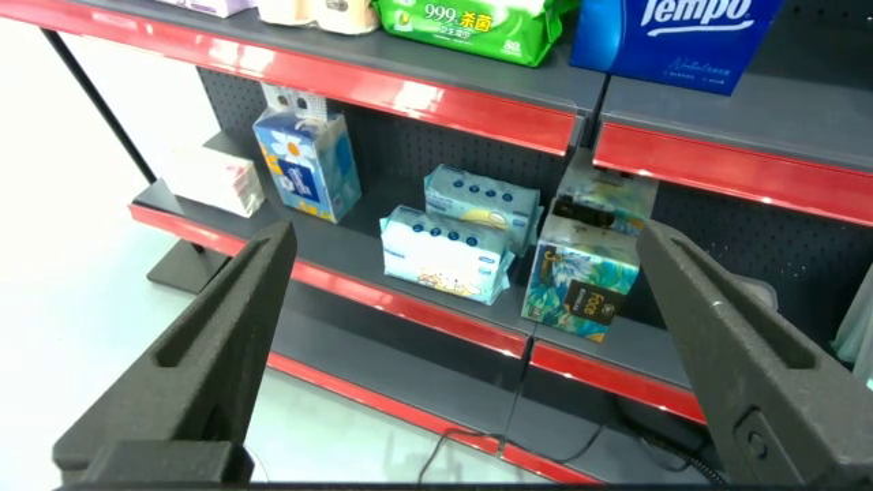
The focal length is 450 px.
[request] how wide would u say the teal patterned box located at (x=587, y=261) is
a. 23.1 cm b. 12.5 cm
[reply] b.
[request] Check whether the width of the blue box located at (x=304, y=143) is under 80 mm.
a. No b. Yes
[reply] a.
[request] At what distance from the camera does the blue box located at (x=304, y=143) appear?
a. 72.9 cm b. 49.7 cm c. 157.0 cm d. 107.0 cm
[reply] a.
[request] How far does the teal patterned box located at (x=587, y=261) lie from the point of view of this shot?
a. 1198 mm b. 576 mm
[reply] b.
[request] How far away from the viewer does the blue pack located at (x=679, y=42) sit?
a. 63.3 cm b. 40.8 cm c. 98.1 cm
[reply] b.
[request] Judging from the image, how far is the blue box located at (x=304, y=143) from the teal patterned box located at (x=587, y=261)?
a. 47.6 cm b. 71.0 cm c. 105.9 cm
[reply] a.
